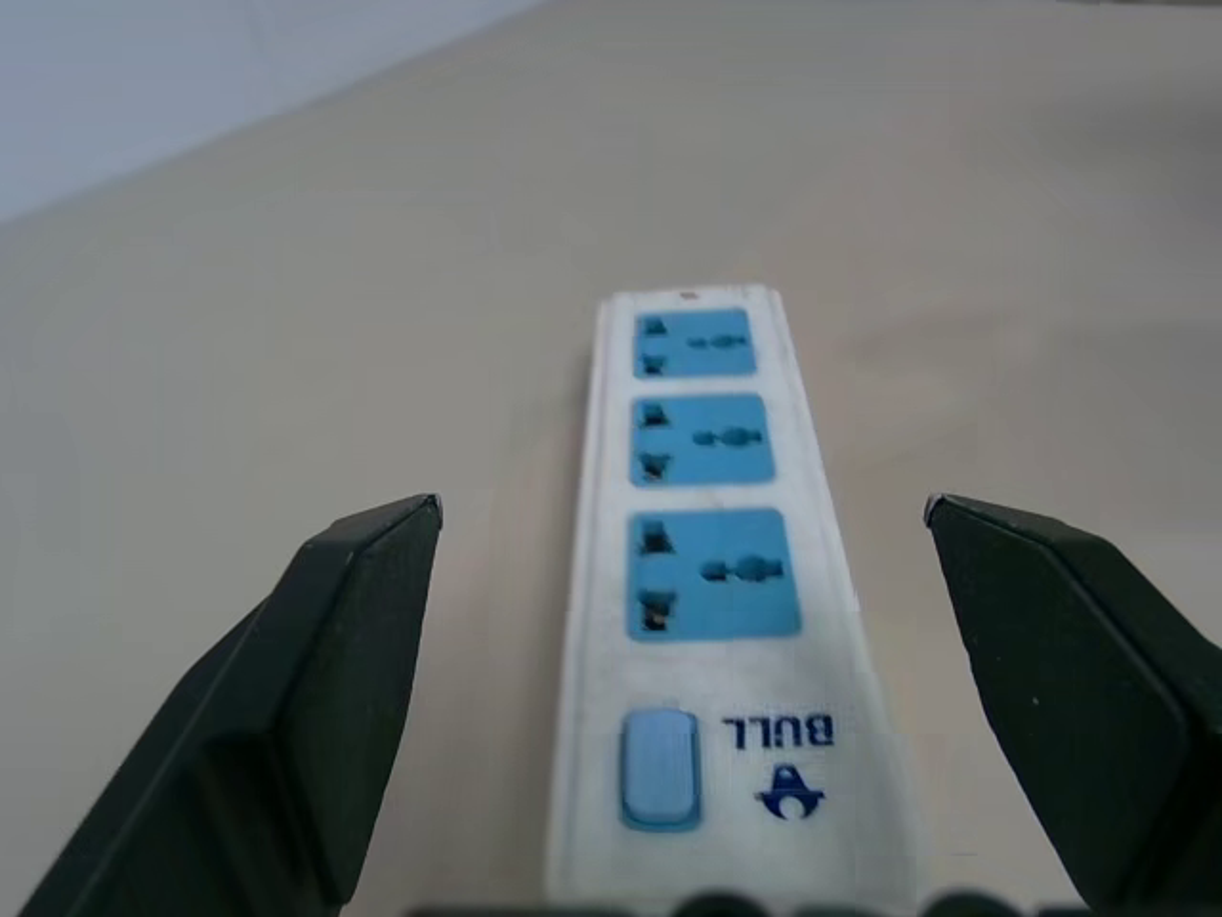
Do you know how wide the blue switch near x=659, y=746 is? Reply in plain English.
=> 1.2 centimetres
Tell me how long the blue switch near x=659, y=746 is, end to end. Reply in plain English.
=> Roughly 1.8 centimetres.
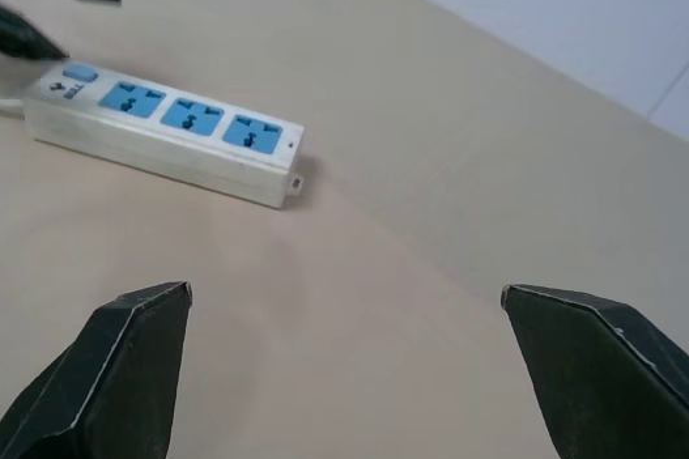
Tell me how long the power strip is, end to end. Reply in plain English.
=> Roughly 16.9 centimetres.
